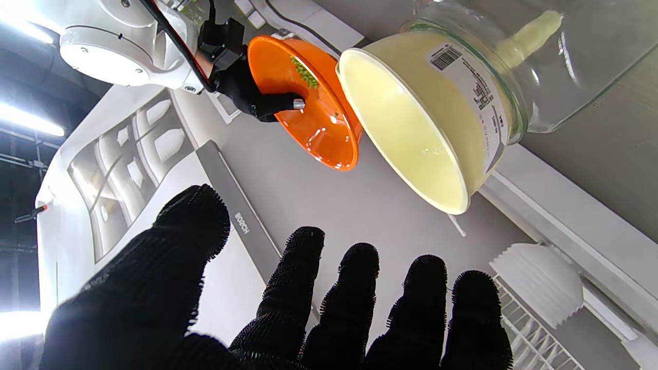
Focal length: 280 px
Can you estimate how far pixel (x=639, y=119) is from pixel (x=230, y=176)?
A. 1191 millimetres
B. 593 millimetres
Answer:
B. 593 millimetres
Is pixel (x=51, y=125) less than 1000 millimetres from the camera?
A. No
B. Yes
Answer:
A. No
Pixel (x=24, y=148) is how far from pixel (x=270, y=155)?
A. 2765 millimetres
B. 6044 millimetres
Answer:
A. 2765 millimetres
